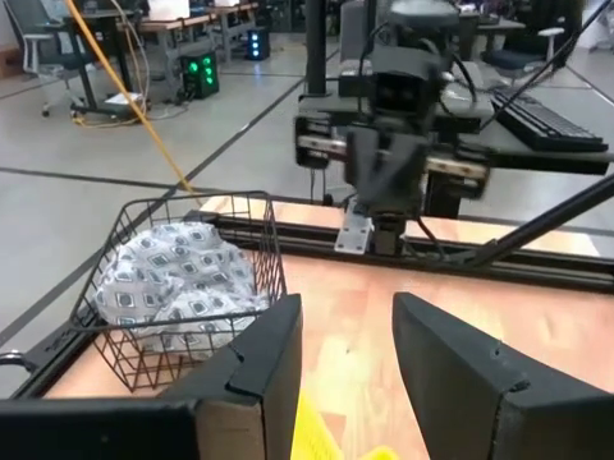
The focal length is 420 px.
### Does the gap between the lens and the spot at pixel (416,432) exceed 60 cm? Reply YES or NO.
NO

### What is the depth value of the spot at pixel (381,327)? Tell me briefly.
About 55.7 cm.

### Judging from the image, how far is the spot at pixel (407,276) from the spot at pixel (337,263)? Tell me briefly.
approx 11.5 cm

